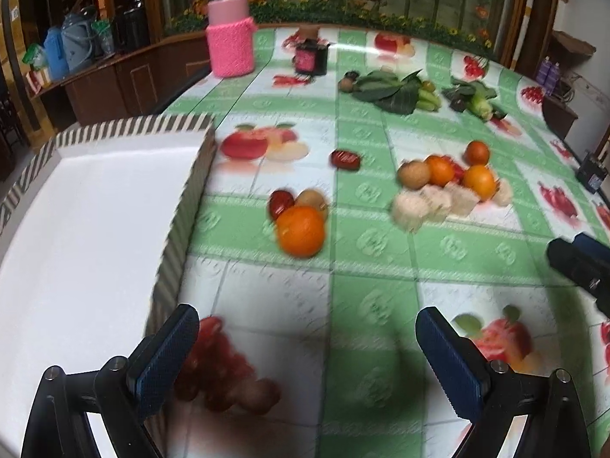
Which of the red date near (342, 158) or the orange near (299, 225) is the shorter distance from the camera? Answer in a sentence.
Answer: The orange is closer.
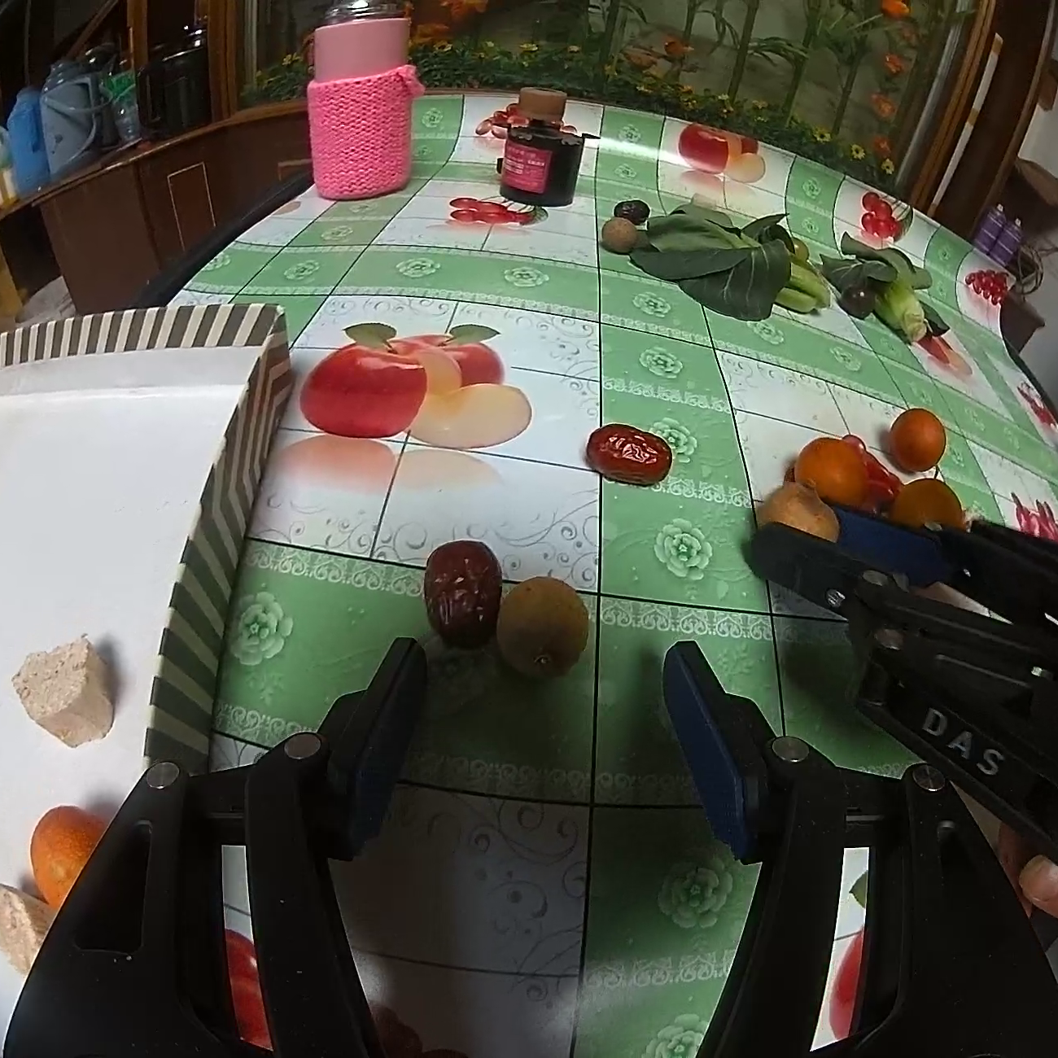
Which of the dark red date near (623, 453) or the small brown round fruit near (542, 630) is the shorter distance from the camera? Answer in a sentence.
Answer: The small brown round fruit is closer.
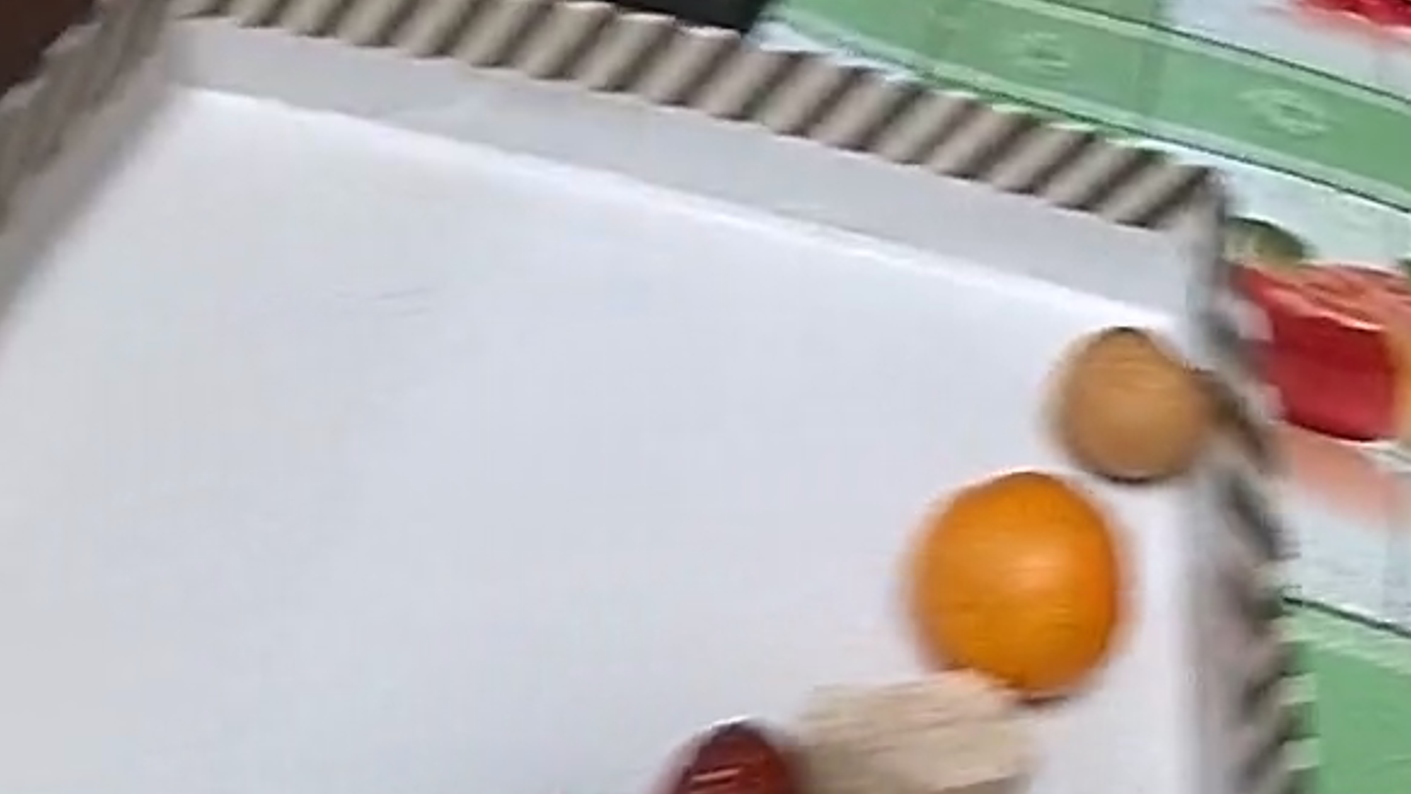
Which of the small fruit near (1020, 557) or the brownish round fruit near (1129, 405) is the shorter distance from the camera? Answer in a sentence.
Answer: The small fruit is closer.
